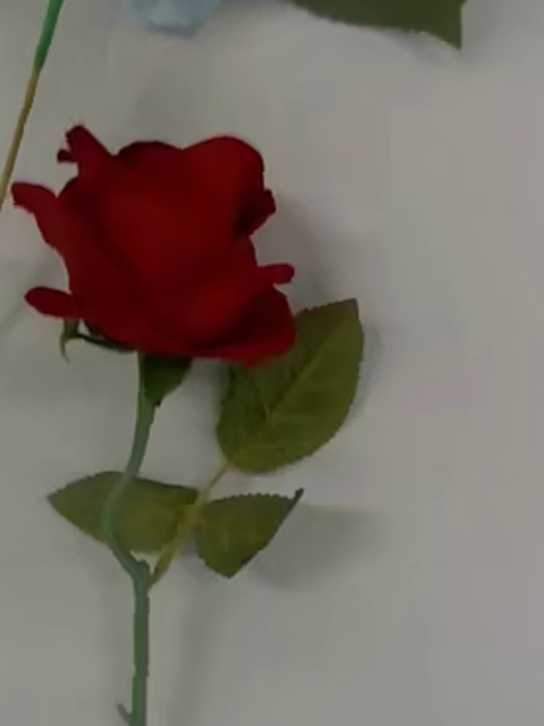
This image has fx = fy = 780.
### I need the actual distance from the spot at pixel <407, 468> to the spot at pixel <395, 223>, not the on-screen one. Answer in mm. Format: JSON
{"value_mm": 84}

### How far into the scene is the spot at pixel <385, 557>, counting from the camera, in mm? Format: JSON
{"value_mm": 276}

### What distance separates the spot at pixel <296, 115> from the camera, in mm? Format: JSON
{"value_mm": 264}

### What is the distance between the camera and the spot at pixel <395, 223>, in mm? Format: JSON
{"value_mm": 261}

